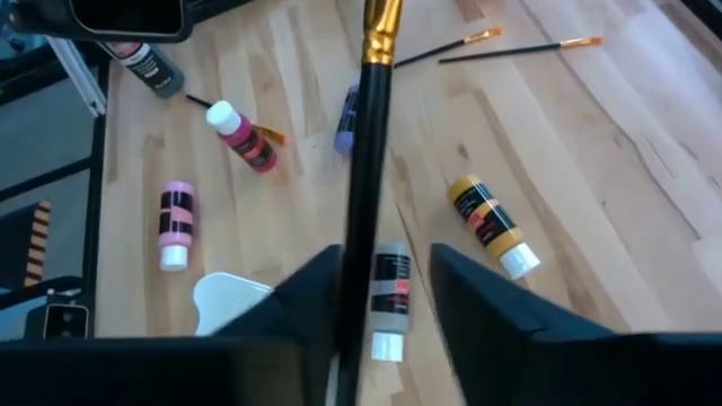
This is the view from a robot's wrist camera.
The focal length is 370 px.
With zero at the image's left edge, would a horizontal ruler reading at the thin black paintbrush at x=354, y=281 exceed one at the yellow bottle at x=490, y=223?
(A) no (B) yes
(A) no
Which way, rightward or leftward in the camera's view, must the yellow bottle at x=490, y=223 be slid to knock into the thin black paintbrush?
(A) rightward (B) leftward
(B) leftward
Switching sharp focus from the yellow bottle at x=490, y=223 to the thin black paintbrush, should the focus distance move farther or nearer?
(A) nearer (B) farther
(A) nearer
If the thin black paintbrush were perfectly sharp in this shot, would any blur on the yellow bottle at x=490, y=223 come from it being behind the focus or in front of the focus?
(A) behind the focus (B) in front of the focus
(A) behind the focus
